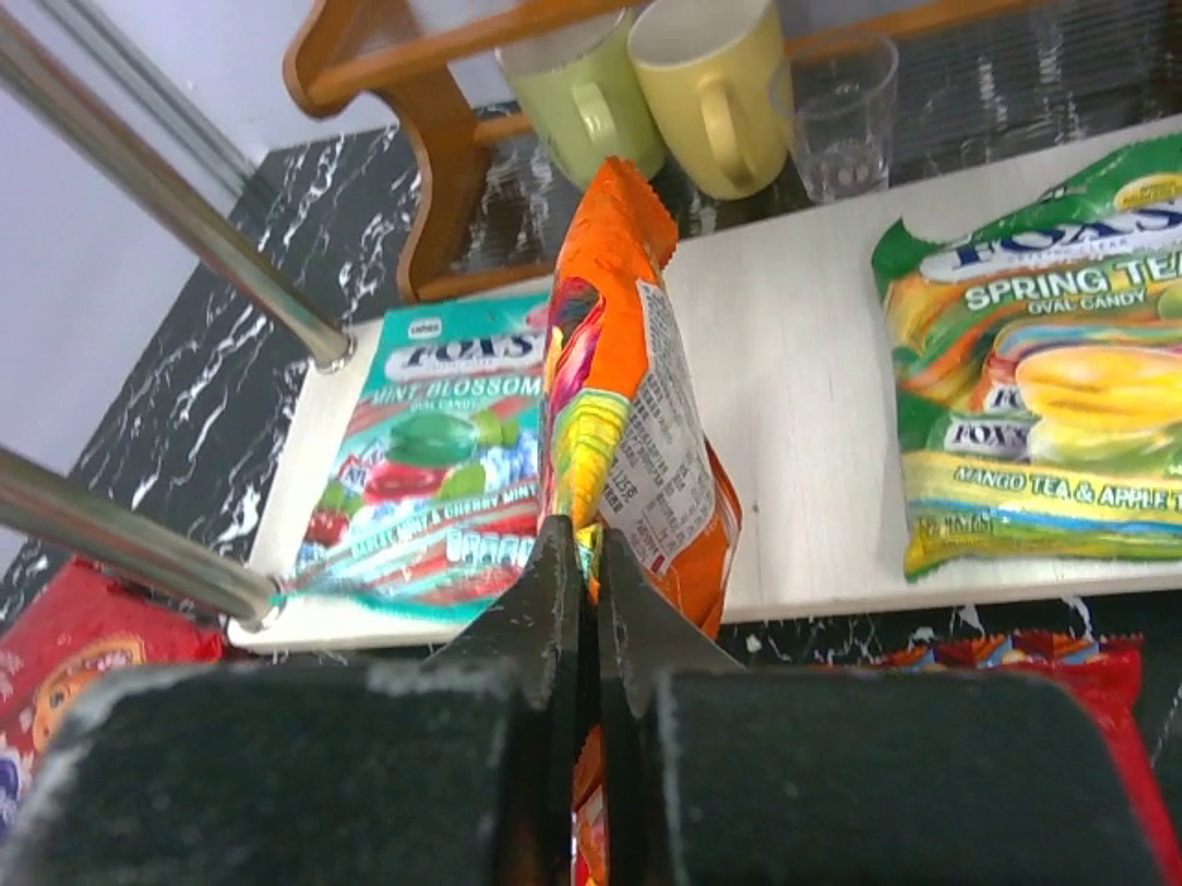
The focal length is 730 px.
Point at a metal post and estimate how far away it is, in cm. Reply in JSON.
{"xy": [34, 78], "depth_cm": 27.7}
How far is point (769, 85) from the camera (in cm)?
37.9
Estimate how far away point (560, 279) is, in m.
0.167
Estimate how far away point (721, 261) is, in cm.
35.9
